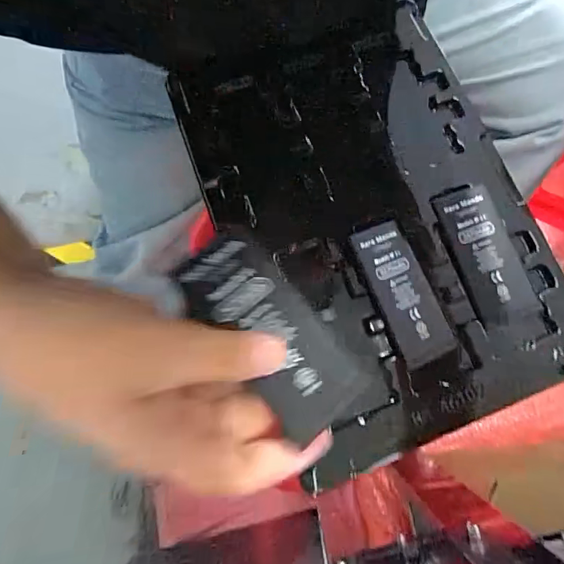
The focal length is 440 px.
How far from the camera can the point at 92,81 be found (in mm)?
418

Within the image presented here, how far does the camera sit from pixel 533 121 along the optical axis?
456 mm

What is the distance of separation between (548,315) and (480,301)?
0.05 meters

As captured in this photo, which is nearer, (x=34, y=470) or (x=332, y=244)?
(x=332, y=244)

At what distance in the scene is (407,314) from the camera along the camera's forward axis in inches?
12.17

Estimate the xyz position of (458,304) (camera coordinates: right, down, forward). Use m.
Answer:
(0.129, 0.015, 0.315)

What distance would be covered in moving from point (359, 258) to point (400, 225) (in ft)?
0.14

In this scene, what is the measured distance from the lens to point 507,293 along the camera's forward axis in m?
0.31

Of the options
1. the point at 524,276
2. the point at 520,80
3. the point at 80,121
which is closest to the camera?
the point at 524,276

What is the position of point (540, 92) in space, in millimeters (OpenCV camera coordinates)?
(285, -208, 441)

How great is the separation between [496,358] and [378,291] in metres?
0.09

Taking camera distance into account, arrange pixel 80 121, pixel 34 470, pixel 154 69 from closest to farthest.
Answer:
1. pixel 154 69
2. pixel 80 121
3. pixel 34 470

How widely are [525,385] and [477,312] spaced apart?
5.7 centimetres

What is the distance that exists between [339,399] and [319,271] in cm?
8.9

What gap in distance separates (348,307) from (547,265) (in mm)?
151

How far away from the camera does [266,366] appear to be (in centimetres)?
19.6

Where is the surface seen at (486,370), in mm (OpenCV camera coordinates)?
(142, 61, 306)

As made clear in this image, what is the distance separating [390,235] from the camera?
12.63 inches

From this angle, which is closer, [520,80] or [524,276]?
[524,276]

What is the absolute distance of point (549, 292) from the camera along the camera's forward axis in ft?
1.02

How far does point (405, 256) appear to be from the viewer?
12.52 inches

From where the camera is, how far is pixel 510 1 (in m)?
0.41

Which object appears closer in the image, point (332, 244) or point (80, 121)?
point (332, 244)
